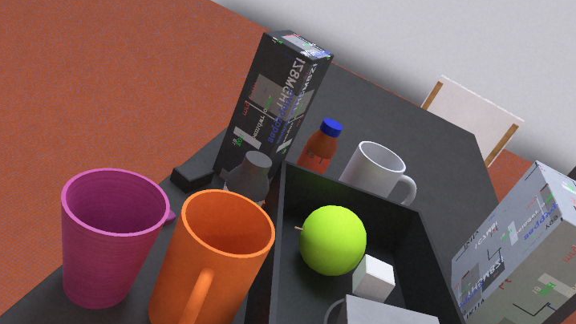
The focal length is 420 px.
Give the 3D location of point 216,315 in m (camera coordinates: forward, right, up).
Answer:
(0.333, -0.058, -0.123)

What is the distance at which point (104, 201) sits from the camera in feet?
1.17

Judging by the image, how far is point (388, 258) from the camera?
567mm

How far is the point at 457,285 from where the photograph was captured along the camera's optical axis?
1.821 ft

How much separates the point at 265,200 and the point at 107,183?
0.22 m

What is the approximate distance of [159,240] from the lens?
437mm

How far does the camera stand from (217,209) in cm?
36.4

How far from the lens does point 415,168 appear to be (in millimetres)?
873

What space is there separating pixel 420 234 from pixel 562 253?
15.4 cm

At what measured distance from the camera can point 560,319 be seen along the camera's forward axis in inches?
70.91

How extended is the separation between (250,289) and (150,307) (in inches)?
3.99

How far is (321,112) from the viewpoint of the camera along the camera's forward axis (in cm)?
92.1

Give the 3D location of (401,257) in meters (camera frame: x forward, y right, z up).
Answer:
(0.551, 0.150, -0.126)

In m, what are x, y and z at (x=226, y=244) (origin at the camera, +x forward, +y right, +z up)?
(0.384, -0.057, -0.076)

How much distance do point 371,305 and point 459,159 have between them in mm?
743

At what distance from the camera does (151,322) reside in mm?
356

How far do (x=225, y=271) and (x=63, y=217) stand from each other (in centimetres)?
12.2

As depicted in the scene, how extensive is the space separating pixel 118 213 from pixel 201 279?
123mm

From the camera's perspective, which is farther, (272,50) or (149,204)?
(272,50)
